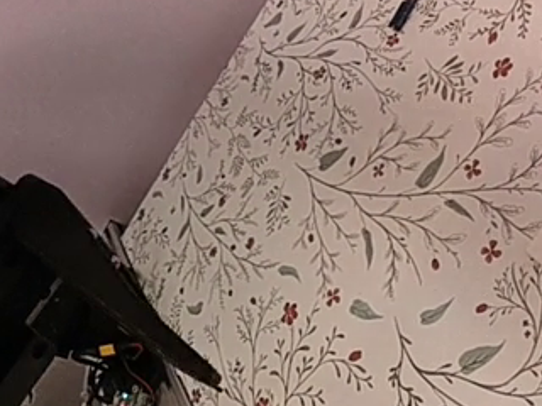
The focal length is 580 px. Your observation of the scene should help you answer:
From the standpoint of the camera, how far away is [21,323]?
19.7 centimetres

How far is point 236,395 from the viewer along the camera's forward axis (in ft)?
1.53

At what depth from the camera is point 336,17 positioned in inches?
22.38

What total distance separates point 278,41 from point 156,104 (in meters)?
0.20

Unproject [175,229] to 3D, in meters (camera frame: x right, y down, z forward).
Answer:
(-0.109, 0.030, 0.656)

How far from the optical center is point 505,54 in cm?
38.6

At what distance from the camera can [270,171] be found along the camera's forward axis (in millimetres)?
555

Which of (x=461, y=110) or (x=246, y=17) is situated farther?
(x=246, y=17)

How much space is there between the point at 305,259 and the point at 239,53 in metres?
0.34

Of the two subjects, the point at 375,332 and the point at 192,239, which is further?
the point at 192,239

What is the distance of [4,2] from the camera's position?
614mm

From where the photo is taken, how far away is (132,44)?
0.70m

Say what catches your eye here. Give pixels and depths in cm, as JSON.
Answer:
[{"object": "blackish battery", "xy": [405, 10], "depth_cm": 47.7}]

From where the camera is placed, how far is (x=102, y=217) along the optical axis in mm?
795

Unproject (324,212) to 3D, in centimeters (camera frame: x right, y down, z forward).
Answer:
(4.4, 0.8, 47.6)

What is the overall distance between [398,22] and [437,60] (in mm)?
63

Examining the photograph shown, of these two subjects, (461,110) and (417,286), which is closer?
(417,286)

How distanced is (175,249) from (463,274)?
14.44 inches
